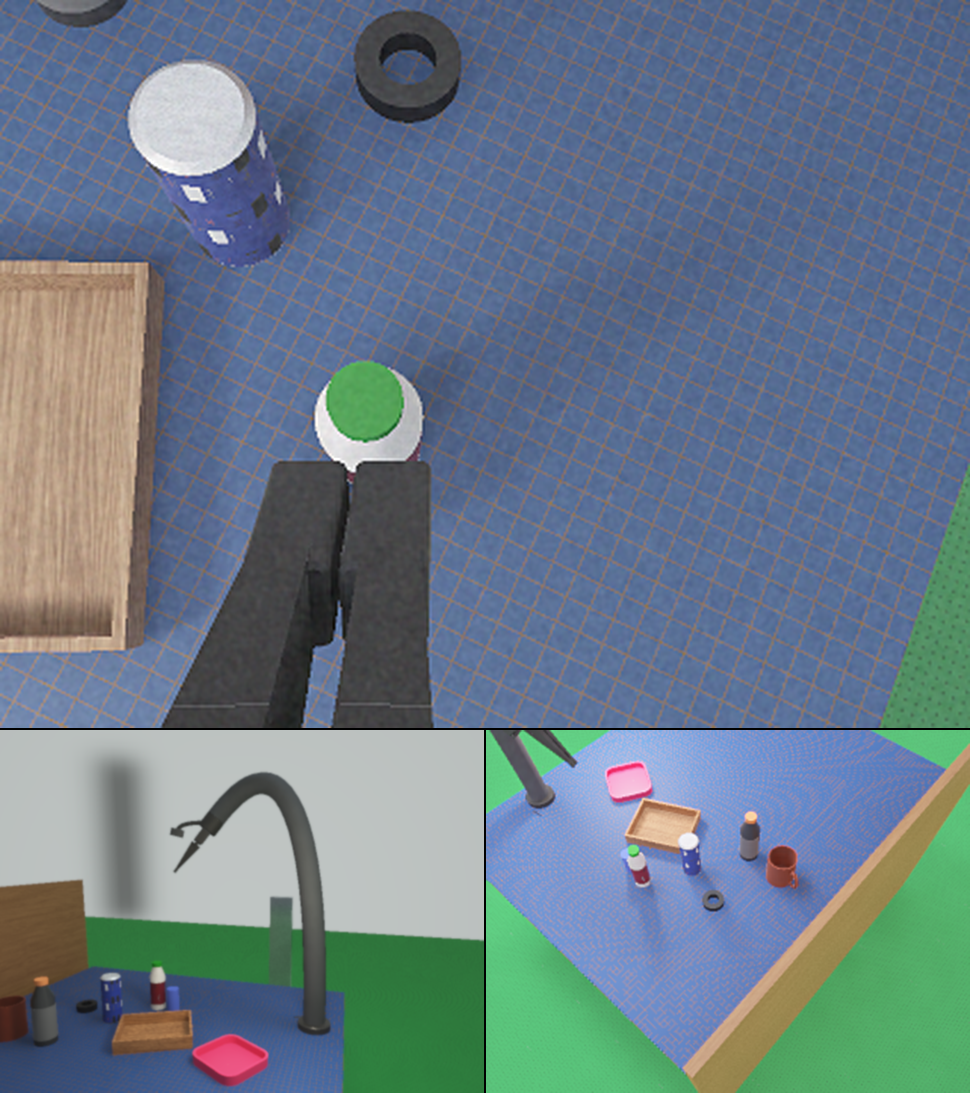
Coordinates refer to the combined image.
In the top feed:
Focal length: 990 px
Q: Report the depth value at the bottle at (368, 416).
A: 0.381 metres
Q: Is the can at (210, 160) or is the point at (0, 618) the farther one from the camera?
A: The point at (0, 618)
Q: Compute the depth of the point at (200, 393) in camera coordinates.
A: 0.523 metres
